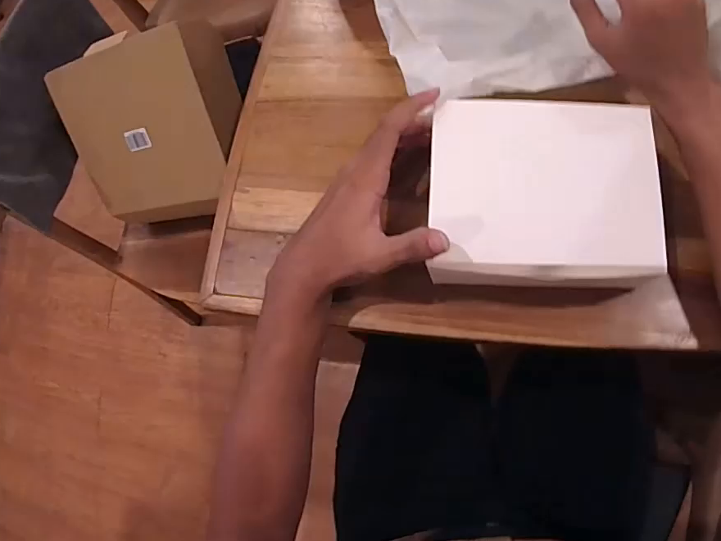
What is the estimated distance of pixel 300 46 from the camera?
0.470 metres

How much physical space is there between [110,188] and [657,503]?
90.9 cm

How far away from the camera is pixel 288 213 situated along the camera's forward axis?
0.436 metres

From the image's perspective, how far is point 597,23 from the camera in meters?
0.310

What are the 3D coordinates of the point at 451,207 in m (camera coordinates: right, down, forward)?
(0.060, -0.042, 0.328)

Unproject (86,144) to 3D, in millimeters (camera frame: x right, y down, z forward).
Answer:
(-436, -185, 695)

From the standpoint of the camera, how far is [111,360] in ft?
4.294

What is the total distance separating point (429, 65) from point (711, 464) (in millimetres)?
634

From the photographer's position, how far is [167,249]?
81.4 cm

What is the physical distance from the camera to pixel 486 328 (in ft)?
1.238

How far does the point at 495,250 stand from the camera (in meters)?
0.315

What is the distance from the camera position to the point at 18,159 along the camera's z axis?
0.621 metres

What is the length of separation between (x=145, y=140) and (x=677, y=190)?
0.651 meters

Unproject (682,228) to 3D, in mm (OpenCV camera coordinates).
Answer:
(265, -30, 357)

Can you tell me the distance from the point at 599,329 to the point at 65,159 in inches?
30.73

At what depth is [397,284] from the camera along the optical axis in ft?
1.288

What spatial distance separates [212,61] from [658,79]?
529 mm
